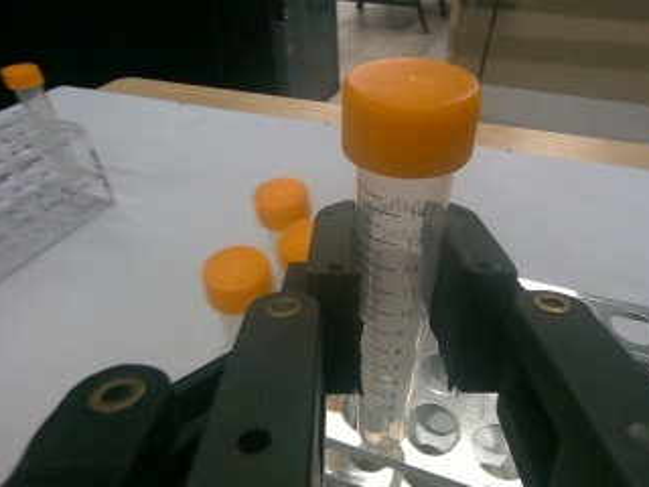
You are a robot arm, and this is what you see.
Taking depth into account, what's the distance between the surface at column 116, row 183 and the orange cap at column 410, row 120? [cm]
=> 42.1 cm
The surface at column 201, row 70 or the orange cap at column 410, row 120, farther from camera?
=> the surface at column 201, row 70
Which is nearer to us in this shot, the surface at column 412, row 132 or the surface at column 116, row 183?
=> the surface at column 412, row 132
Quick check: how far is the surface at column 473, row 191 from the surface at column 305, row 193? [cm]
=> 25.9 cm
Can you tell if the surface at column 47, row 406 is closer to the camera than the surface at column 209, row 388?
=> no
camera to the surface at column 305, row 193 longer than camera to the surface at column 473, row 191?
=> no
